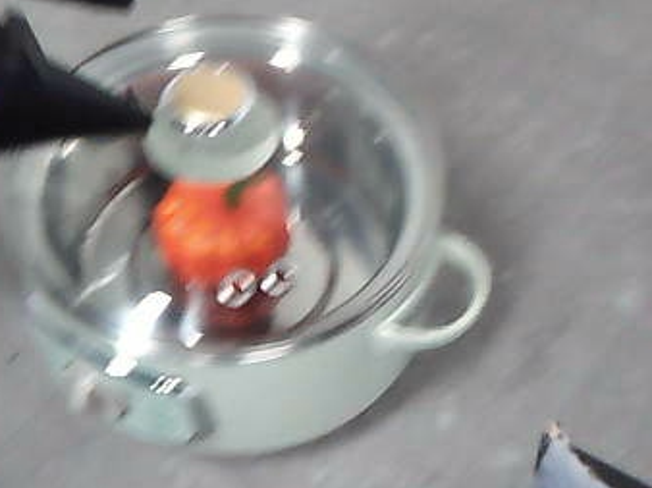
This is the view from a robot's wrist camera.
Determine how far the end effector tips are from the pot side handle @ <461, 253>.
About 0.347 m from the pot side handle @ <461, 253>.
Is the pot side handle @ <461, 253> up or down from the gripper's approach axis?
In the tool frame, pointing straight at the pot side handle @ <461, 253> requires the gripper to move down.
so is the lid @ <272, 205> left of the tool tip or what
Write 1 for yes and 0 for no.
0
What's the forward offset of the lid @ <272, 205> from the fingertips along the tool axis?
Approximately 0.365 m.
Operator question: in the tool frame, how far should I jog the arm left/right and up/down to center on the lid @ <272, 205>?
In the tool frame, pointing the fingers straight at the lid @ <272, 205> calls for a shift of 0.023 m to the right and 0.063 m down.
